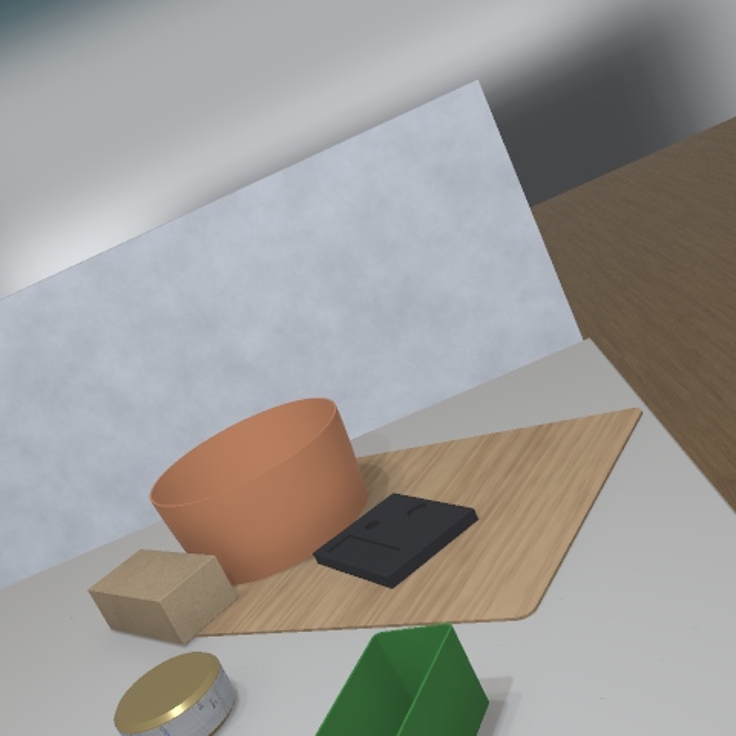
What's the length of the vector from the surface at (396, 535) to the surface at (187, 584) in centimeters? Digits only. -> 19
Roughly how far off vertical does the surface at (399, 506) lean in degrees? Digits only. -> 90
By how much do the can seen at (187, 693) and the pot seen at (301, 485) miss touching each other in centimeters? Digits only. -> 14
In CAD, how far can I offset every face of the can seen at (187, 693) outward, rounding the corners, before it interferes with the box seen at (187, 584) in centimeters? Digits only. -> 8
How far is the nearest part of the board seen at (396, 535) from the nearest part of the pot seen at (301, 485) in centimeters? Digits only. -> 2
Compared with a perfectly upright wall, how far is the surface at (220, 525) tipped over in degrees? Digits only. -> 5
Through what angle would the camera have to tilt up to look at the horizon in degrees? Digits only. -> 15
